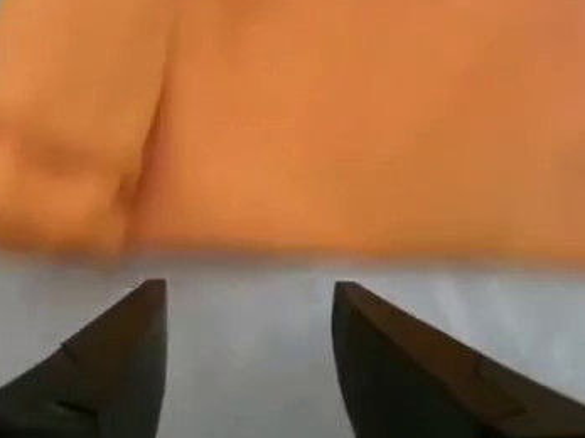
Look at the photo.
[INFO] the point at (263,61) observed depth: 7.1 inches
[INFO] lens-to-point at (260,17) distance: 7.2 inches
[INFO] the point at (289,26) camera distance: 7.2 inches
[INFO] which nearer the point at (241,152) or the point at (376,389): the point at (376,389)
